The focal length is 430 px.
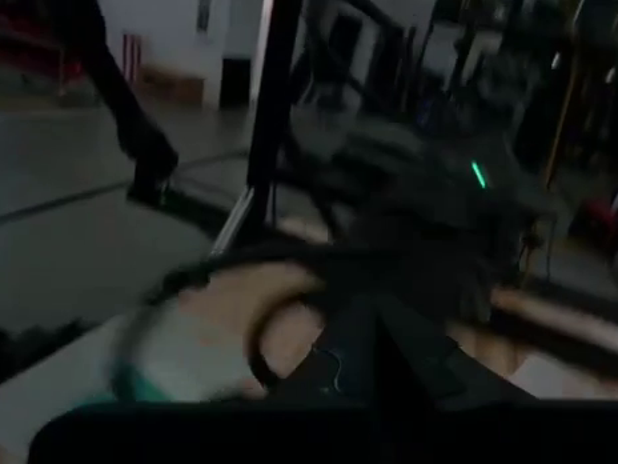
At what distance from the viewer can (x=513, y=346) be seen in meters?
0.667

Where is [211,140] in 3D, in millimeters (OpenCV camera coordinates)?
(-1004, -941, 4515)

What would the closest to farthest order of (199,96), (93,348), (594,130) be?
(93,348), (594,130), (199,96)

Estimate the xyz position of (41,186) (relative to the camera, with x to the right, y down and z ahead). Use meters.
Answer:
(-1.696, -0.292, 2.818)

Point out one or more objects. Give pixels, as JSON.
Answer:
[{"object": "green light", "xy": [477, 174]}]

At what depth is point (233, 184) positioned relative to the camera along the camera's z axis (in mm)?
3530

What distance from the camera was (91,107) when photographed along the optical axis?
4702mm

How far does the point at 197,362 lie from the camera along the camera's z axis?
472 millimetres

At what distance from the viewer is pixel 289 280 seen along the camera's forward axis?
0.730 metres

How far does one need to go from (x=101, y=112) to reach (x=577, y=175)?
5261mm

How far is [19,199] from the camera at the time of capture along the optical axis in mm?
2615

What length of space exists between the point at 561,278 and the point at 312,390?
11.514ft

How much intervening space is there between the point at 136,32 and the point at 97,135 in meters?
2.191

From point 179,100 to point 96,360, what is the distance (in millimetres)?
5833

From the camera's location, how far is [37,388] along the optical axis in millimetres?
370

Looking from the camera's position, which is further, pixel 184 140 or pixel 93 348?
pixel 184 140

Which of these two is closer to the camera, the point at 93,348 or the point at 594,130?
the point at 93,348

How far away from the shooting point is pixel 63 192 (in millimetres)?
2799
